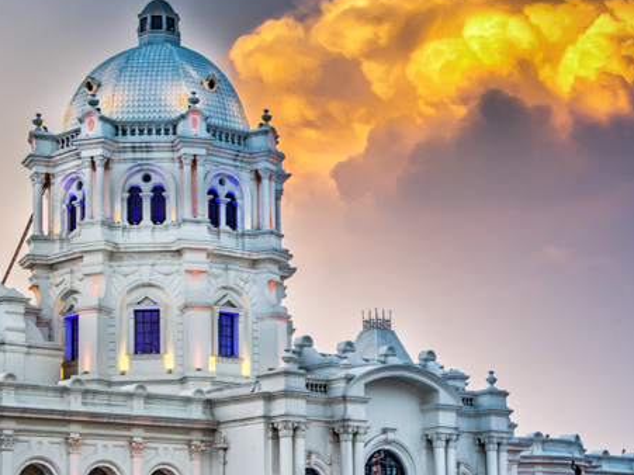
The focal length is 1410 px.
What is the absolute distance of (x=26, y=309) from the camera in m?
55.8

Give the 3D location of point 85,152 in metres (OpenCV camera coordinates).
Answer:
(-9.20, -3.37, 56.58)

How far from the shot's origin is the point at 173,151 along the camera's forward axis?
188 feet

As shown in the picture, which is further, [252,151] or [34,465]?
[252,151]

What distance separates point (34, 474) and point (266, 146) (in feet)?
59.6

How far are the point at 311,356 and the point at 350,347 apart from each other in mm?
2860

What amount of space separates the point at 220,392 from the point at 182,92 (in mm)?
14108

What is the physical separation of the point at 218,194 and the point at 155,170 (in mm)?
2790

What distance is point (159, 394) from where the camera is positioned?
49.9 m

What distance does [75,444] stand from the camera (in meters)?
46.9

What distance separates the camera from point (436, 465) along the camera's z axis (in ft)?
176

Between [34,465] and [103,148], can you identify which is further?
[103,148]

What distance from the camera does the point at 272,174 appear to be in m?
59.3

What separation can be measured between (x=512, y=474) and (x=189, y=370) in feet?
51.0

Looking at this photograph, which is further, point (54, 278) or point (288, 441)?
point (54, 278)

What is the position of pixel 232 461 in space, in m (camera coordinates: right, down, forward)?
(-2.99, 7.94, 49.99)

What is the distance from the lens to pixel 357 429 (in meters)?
50.9

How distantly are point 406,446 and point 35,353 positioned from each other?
1442 centimetres

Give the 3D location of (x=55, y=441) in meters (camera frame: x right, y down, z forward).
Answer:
(-8.60, 6.73, 46.68)

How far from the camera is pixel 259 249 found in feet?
189

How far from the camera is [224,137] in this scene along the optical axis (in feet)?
193
